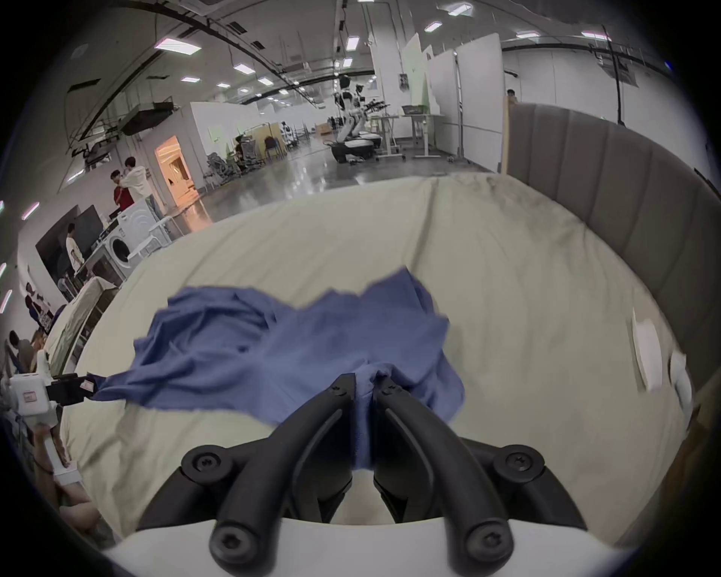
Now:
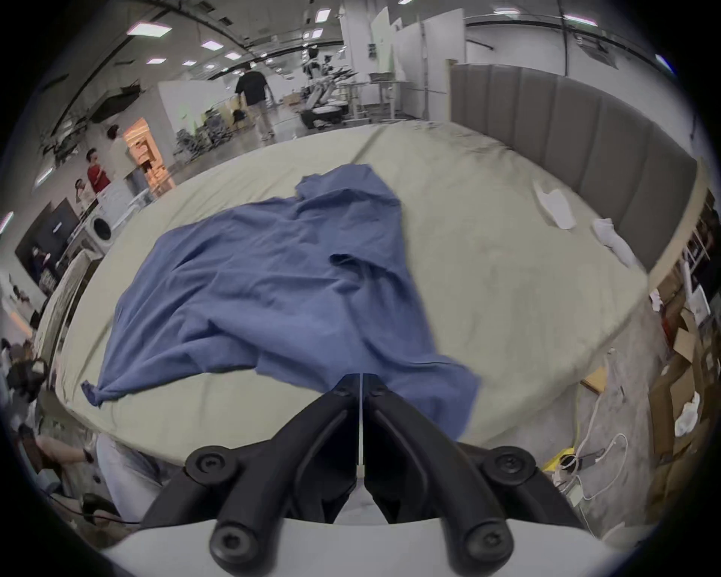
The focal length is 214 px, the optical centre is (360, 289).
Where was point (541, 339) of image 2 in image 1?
out of view
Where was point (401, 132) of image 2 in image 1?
[463, 196]
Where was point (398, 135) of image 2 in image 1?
[462, 204]
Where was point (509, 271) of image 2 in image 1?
out of view
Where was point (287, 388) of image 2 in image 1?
out of view
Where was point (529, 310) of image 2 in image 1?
out of view
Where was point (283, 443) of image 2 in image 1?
on the gripper
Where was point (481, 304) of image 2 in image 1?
out of view
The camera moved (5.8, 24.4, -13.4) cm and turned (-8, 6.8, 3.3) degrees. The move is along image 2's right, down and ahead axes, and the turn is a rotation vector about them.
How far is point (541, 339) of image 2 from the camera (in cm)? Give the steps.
Same point in image 1: out of view, so can't triangulate
Depth ≈ 17.6 cm
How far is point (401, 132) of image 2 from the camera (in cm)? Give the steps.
Same point in image 1: (463, 196)
Lens distortion: too large to triangulate
Depth ≈ 69.2 cm
